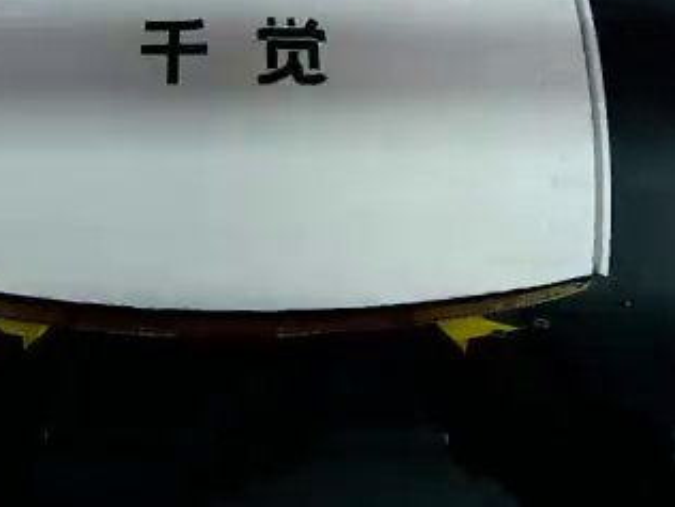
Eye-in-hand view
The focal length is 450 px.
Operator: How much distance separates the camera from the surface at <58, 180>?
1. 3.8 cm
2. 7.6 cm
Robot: 2. 7.6 cm
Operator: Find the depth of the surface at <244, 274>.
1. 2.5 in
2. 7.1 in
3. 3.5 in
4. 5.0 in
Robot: 3. 3.5 in
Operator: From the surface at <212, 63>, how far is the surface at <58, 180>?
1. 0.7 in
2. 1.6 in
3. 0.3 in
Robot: 2. 1.6 in
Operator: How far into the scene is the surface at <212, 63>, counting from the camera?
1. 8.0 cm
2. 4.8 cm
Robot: 1. 8.0 cm
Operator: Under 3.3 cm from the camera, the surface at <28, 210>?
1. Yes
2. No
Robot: 2. No
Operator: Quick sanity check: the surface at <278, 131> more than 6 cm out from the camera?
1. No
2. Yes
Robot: 2. Yes
